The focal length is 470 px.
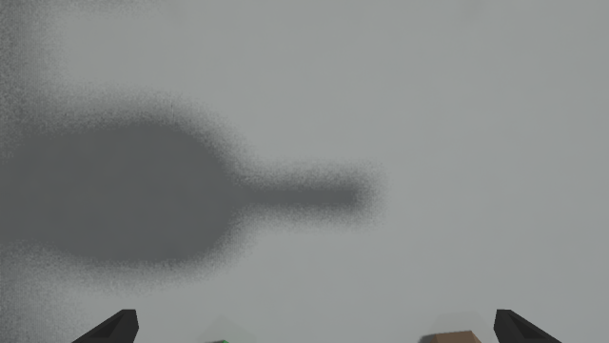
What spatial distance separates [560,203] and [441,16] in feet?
0.27

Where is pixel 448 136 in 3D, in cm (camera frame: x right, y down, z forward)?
(5.0, -1.2, 16.1)

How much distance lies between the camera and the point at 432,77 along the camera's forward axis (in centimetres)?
15.3

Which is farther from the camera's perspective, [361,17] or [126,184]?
[126,184]

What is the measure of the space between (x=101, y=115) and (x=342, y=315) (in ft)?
0.40

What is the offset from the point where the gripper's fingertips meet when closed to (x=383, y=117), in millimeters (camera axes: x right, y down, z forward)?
(24, -52, 51)

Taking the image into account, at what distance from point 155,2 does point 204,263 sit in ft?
0.32

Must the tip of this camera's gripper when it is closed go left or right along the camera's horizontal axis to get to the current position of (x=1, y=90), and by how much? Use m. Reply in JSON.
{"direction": "left", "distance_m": 0.106}

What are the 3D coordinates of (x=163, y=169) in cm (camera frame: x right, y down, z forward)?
(-5.1, -0.1, 17.1)

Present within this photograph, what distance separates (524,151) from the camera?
16.2 cm

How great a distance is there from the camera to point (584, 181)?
0.546 ft

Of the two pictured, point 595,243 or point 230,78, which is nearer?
point 230,78

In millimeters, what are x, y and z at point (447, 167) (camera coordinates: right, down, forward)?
(51, -2, 166)

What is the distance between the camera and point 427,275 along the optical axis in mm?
187

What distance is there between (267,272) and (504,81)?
0.11m

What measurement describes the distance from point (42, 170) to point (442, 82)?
0.14 meters

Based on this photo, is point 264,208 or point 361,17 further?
point 264,208

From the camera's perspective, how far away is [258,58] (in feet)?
0.50

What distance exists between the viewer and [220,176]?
17.1 centimetres

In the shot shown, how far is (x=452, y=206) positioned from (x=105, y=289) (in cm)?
14.4

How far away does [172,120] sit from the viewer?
16.2 cm

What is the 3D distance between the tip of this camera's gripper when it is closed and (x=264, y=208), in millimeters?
73

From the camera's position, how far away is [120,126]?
0.16 meters

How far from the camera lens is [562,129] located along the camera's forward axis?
0.16 meters
